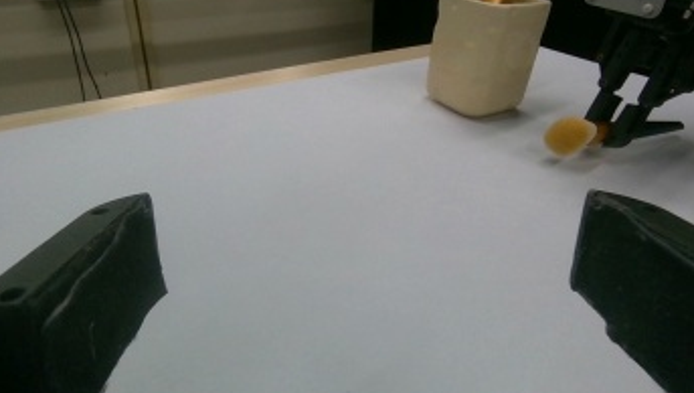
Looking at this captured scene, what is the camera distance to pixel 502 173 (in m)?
0.36

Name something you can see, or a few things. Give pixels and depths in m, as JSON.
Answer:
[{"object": "holder", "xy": [486, 51], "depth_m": 0.397}]

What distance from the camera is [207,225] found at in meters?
0.27

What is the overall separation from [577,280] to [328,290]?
157mm

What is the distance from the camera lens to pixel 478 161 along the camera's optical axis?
370 millimetres

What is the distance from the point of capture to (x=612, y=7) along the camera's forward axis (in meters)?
0.33

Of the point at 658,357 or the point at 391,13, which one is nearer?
the point at 658,357

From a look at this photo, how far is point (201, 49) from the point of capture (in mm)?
1498

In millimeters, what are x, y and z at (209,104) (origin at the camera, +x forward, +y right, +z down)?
(426, -137, -91)

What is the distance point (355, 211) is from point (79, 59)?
1323mm

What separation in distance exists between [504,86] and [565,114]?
0.296 feet

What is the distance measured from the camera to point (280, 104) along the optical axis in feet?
1.44

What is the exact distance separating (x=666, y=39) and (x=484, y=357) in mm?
285

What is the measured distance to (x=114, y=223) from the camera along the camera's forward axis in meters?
0.08

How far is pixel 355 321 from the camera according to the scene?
22.3cm

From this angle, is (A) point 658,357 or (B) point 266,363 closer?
(A) point 658,357

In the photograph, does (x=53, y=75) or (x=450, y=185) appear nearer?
(x=450, y=185)

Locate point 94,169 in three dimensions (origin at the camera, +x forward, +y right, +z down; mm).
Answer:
(316, -189, -20)
